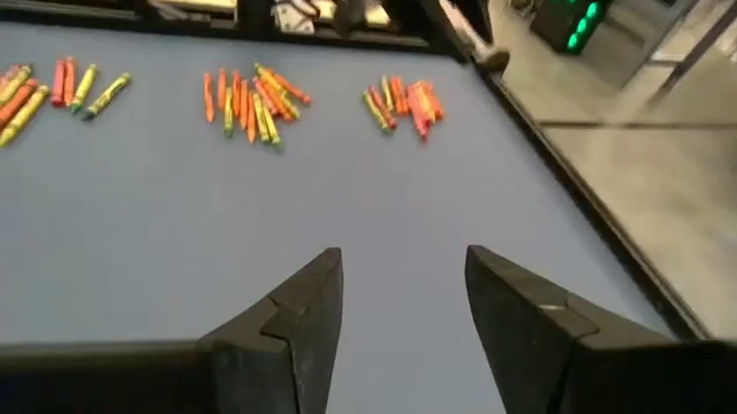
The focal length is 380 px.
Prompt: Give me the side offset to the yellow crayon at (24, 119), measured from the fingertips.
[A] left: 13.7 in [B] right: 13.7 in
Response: A

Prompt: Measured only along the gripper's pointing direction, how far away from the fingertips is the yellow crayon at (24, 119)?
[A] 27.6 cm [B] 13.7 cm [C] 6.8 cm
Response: A

